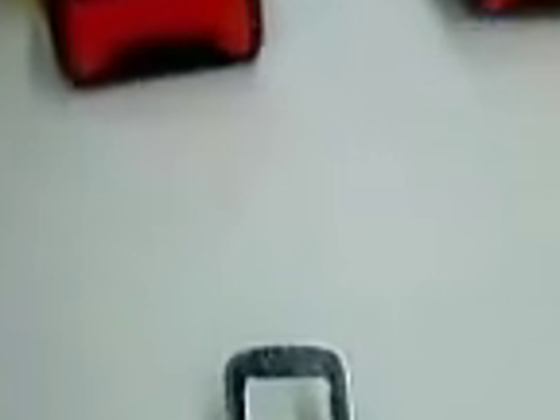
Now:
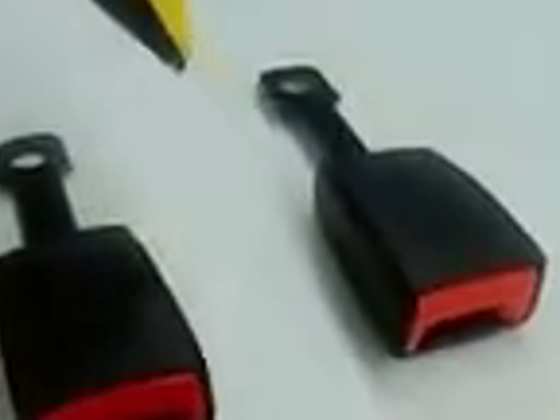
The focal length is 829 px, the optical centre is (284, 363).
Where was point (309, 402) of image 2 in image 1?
[370, 39]
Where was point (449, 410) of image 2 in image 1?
[524, 71]
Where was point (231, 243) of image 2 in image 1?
out of view
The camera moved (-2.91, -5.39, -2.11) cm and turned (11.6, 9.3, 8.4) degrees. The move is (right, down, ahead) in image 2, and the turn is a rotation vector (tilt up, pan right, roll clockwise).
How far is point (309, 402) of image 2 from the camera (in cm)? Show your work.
In image 1: (370, 39)
Lens distortion: too large to triangulate
Estimated depth ≈ 24.2 cm
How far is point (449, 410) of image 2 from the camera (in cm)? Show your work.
In image 1: (524, 71)
Lens distortion: too large to triangulate
Estimated depth ≈ 24.3 cm
